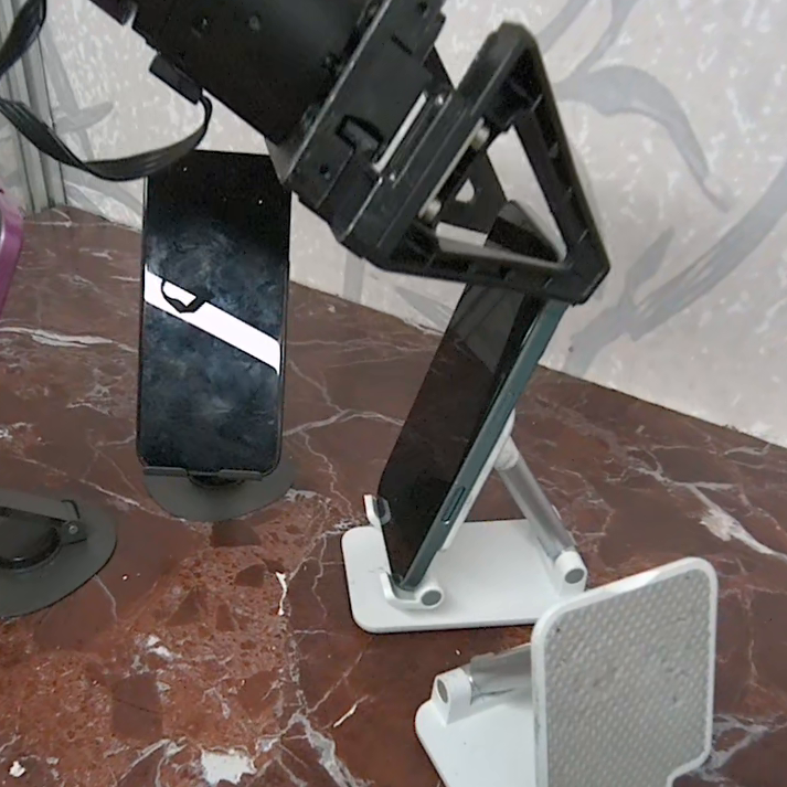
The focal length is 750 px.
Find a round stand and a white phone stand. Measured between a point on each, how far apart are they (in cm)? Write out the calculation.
Round stand: at (197, 500), depth ≈ 40.9 cm
White phone stand: at (506, 569), depth ≈ 36.5 cm
Gap across the image ≈ 16.3 cm
Depth gap = 40.9 - 36.5 = 4.4 cm
Straight-line distance = √(gap across the image² + depth gap²) = √(16.3² + 4.4²) = 16.9 cm
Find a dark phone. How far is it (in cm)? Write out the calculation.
Location: (219, 201)
Opposite edges: (142, 311), (286, 316)
Size in pixels = √((286 - 142)² + (316 - 311)²) = 144 px
True size ≈ 7.0 cm
Depth = focal length · true size / size in pixels = 750 · 7.0 / 144 = 36.5 cm
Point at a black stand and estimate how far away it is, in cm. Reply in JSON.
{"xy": [20, 545], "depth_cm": 36.6}
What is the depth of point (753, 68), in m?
0.431
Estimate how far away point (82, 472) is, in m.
0.425
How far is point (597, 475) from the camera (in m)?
0.441
